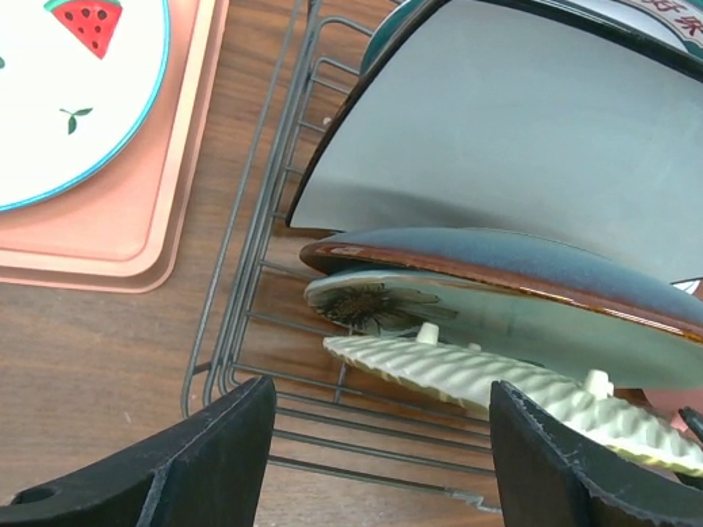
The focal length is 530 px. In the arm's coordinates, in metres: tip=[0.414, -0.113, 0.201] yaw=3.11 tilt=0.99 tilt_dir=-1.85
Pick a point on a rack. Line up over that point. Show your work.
Rack: pixel (348, 424)
Spot straight below the gripper: (286, 374)
Offset right in the picture ≈ 0.040 m
Offset up in the picture ≈ -0.032 m
Picture right, in the arm's axes = (cos(yaw), sin(yaw)) = (cos(3.11), sin(3.11)) = (-1.000, 0.032)
Picture up, in the arm's axes = (-sin(yaw), cos(yaw)) = (-0.032, -1.000)
Move = offset right × picture right + offset up × picture up = 0.040 × (-1.000, 0.032) + (-0.032) × (-0.032, -1.000) = (-0.039, 0.033) m
Target = tip + move = (0.414, -0.113) + (-0.039, 0.033) = (0.375, -0.080) m
Distance to move = √((-0.039)² + 0.033²) = 0.051 m
Lined up before moving (within 0.02 m)? 0.051 ≥ 0.02, so no
